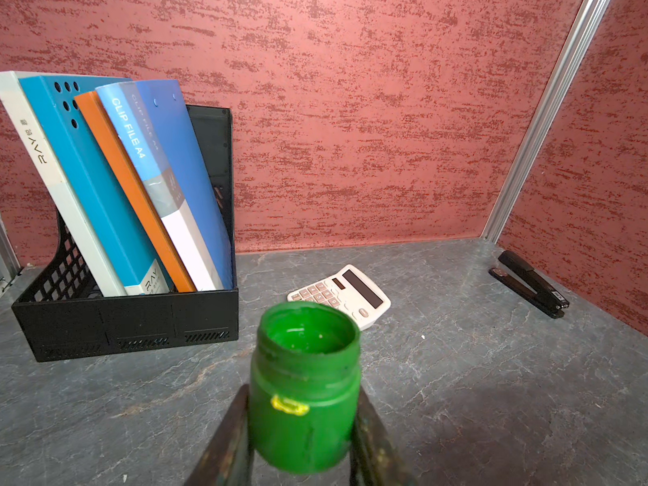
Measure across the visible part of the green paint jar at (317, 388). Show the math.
Real size ≈ 2.8 cm
Endpoints: (250, 384), (358, 391)
Apparent size = √((358 − 250)² + (391 − 384)²) = 108 px
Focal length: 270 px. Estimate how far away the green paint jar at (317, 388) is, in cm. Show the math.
Distance from the camera = focal length × real size ÷ apparent size = 270 × 2.8 ÷ 108 = 7.0 cm
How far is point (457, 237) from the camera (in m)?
0.827
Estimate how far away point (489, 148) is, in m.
0.715
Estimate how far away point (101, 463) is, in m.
0.268
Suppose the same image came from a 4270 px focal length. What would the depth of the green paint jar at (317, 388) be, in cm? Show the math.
Distance from the camera = focal length × real size ÷ apparent size = 4270 × 2.8 ÷ 108 = 110.7 cm
